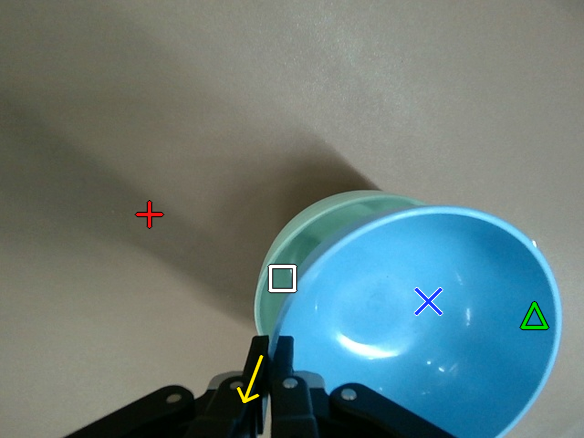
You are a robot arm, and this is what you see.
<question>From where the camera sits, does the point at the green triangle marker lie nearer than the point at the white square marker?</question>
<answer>yes</answer>
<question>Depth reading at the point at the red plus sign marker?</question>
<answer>0.222 meters</answer>
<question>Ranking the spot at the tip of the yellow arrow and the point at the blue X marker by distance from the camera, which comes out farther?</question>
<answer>the point at the blue X marker</answer>
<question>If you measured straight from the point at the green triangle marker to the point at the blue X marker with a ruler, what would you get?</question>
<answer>0.049 meters</answer>
